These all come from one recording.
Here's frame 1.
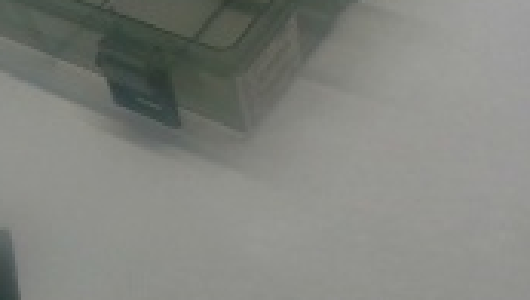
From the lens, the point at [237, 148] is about twenty-three centimetres away.
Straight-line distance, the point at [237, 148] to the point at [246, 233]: three centimetres.
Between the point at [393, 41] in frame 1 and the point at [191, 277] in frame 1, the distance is twelve centimetres.
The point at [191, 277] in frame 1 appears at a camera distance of twenty centimetres.
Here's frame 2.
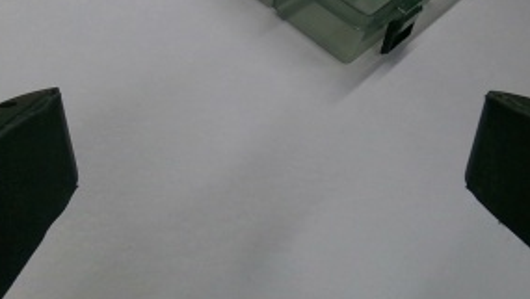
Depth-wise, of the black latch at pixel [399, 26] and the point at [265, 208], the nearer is the point at [265, 208].
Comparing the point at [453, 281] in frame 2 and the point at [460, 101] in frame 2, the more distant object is the point at [460, 101] in frame 2.
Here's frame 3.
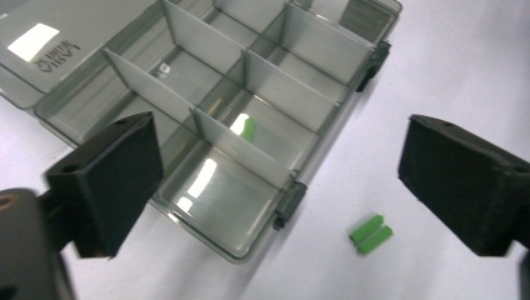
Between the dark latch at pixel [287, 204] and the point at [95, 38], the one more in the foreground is the dark latch at pixel [287, 204].
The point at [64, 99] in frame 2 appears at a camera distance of twenty-one centimetres.
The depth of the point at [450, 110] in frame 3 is twenty-one centimetres.
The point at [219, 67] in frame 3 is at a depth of nineteen centimetres.
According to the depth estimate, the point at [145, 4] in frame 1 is twenty-three centimetres from the camera.
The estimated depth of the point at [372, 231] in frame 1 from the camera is twenty-one centimetres.
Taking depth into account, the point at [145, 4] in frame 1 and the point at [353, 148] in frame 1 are nine centimetres apart.
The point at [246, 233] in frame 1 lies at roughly twenty-one centimetres from the camera.
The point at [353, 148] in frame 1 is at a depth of twenty-three centimetres.
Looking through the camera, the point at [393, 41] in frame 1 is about twenty-five centimetres away.
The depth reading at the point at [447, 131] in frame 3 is eight centimetres.
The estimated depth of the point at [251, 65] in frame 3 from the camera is seventeen centimetres.
